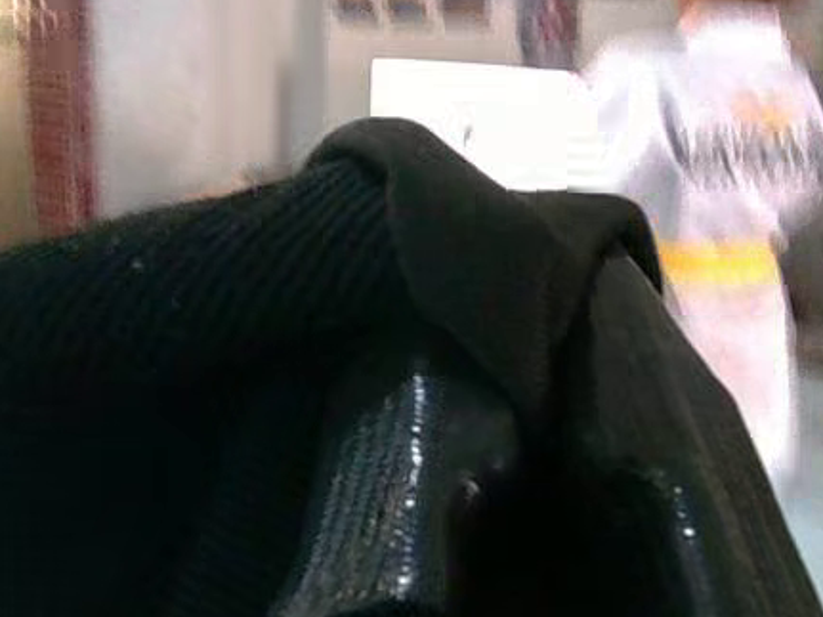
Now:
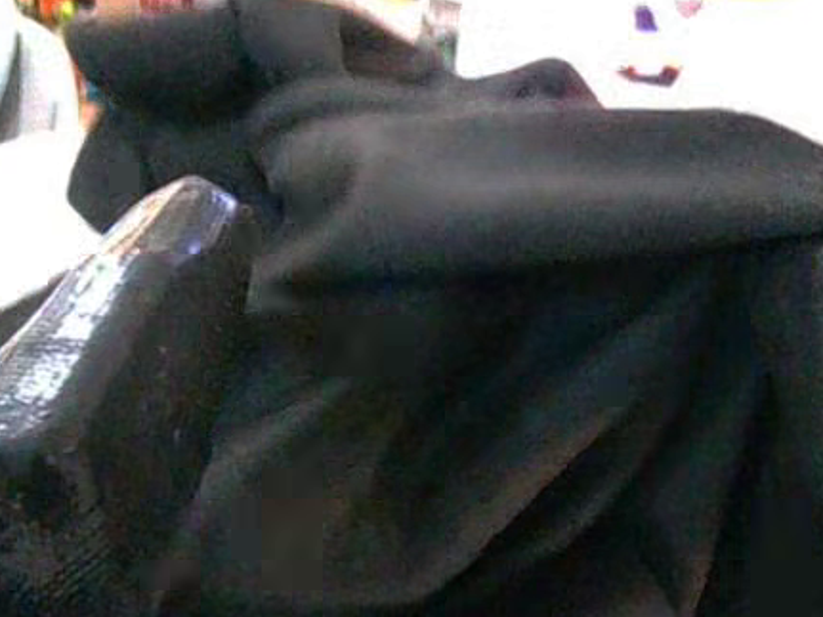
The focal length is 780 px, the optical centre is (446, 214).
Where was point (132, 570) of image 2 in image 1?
on the gripper
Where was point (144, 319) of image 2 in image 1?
on the gripper
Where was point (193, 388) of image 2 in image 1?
on the gripper
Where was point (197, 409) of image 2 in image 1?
on the gripper
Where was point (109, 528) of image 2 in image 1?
on the gripper
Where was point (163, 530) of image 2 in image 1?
on the gripper
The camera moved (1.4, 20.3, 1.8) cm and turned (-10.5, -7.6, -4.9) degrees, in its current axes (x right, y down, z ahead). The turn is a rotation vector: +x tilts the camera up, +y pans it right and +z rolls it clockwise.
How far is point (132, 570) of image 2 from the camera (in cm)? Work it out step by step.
In image 1: it moves with the camera, so can't triangulate
Depth by eye ≈ 6.5 cm
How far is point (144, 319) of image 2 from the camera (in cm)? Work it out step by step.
In image 1: it moves with the camera, so can't triangulate
Depth by eye ≈ 6.8 cm
